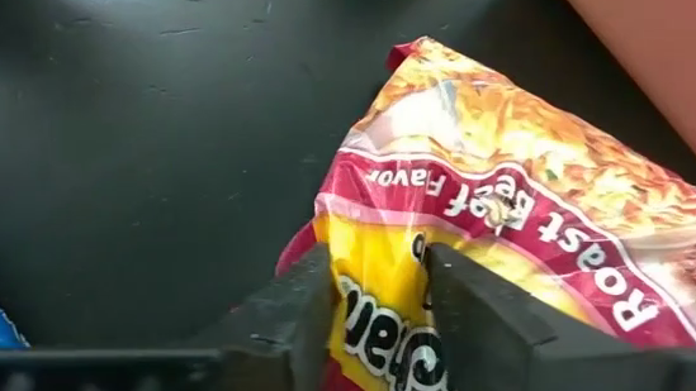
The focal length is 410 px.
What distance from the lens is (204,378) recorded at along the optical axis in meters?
0.035

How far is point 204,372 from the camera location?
0.035 m

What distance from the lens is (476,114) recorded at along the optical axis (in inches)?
4.95

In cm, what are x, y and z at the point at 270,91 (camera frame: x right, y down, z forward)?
(-2.5, -3.3, 13.1)

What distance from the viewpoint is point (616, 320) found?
0.339 feet

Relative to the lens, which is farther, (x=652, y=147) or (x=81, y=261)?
(x=652, y=147)

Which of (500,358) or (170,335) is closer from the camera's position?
(500,358)

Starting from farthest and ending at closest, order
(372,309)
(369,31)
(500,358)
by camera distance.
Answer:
(369,31)
(372,309)
(500,358)

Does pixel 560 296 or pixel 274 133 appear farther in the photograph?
pixel 274 133

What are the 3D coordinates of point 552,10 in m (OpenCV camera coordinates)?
(0.085, -0.078, 0.170)

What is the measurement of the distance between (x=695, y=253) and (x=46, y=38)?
0.196 metres

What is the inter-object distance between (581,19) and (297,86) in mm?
129

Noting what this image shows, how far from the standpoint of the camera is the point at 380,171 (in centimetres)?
10.9

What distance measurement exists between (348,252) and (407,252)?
15mm

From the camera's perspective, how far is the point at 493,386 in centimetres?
7.0

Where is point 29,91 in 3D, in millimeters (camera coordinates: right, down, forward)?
(-92, -30, 116)

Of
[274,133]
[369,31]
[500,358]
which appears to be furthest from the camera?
[369,31]

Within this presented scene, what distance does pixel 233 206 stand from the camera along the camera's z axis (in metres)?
0.117

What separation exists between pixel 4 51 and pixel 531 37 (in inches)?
7.14

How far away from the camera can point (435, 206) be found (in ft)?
0.357

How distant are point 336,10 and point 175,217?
0.301ft

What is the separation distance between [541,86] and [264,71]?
103 millimetres

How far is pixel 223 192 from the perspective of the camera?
117 mm
